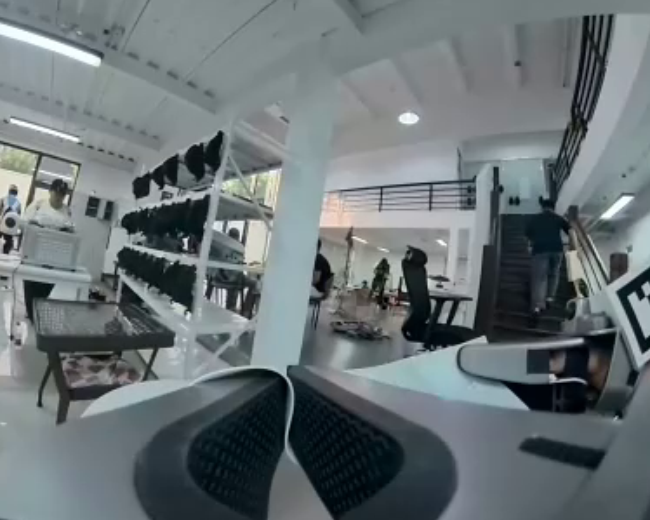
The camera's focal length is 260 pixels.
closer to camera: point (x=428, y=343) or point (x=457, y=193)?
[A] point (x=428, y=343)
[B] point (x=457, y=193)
[A] point (x=428, y=343)
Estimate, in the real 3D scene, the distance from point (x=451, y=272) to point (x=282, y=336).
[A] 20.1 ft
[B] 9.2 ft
[A] 20.1 ft
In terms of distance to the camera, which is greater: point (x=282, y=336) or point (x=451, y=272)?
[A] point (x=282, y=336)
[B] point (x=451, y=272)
[B] point (x=451, y=272)
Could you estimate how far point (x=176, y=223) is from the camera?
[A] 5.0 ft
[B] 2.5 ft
[A] 5.0 ft
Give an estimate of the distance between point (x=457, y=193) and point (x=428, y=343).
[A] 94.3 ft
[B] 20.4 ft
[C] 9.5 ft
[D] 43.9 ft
[B] 20.4 ft
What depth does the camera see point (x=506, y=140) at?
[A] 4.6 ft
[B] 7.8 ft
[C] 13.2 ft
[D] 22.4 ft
[D] 22.4 ft
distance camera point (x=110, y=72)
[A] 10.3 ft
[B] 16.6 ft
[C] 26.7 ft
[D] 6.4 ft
[D] 6.4 ft
